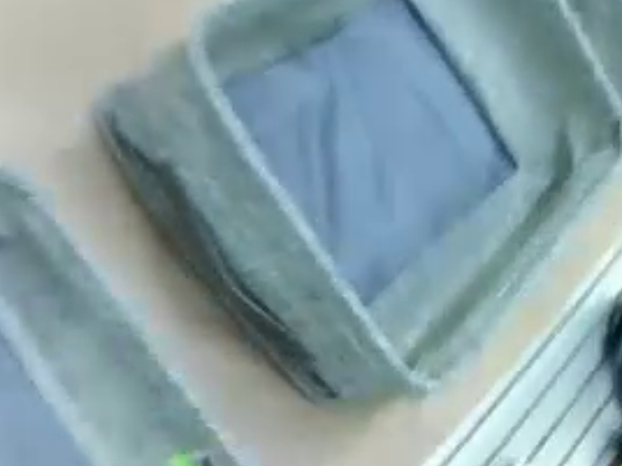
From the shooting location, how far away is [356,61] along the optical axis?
1.827ft

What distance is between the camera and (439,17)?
23.09 inches

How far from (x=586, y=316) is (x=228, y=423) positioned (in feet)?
1.50

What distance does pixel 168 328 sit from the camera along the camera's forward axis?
1.487ft

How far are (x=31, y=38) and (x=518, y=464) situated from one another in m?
0.51

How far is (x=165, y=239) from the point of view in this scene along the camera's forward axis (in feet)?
1.53

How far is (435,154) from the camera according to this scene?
1.856 ft

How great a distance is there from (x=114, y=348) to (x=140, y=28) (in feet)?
0.67

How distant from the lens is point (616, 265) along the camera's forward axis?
0.82 m

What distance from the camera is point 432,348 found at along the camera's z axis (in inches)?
18.36

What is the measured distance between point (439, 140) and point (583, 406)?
1.100 feet

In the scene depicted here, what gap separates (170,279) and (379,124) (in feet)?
0.59

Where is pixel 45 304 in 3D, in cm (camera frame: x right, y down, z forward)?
(-13.6, 3.6, 41.3)

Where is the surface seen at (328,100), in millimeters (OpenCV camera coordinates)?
(10, -85, 538)

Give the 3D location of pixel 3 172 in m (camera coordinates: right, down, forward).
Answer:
(-0.139, -0.027, 0.361)

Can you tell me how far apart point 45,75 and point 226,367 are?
19.4 cm

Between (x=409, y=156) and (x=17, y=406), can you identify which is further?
(x=409, y=156)

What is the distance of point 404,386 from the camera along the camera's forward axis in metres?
0.41

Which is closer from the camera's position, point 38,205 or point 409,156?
point 38,205

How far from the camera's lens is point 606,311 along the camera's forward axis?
0.80 meters
